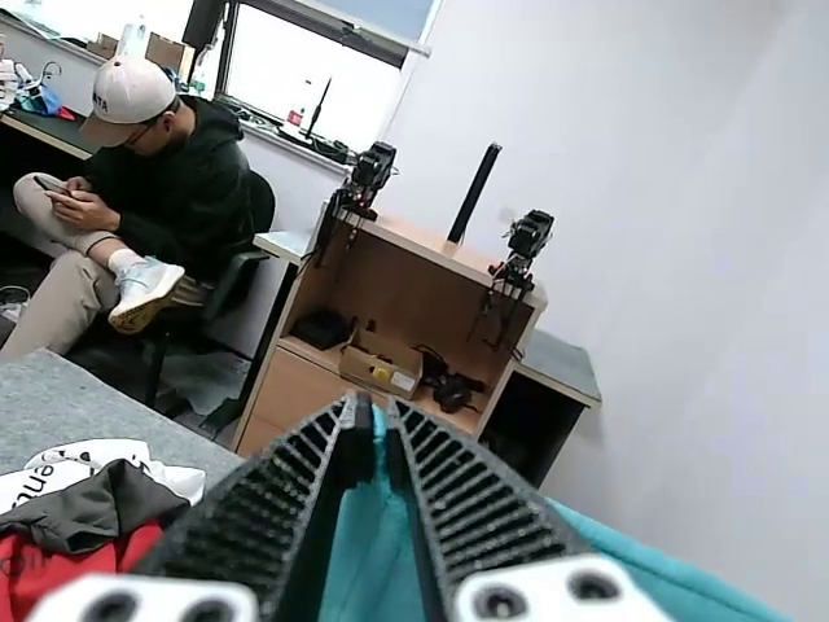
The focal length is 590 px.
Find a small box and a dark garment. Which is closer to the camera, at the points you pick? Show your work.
Small box: pixel (174, 55), depth ≈ 210.2 cm
Dark garment: pixel (179, 200), depth ≈ 165.3 cm
Depths: 165.3 < 210.2
Closer: dark garment
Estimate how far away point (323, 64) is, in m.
2.170
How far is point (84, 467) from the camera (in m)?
0.650
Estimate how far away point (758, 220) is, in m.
1.618
